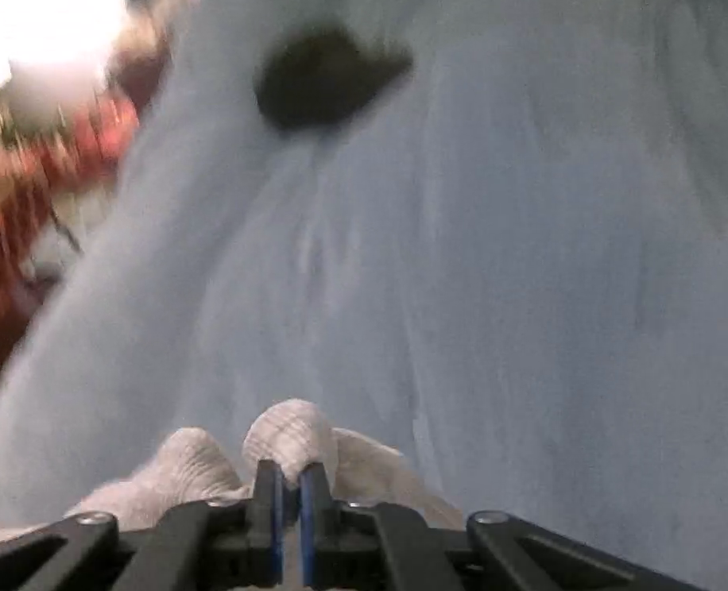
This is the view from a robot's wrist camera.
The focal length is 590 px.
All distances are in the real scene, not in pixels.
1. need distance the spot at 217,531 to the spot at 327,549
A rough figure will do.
Roughly 2 cm in a straight line.
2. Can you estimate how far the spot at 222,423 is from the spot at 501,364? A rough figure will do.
Just about 29 cm.
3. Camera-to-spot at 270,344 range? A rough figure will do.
About 64 cm from the camera.
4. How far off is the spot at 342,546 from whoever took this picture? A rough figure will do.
The depth is 9 cm.
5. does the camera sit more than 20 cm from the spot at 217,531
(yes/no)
No
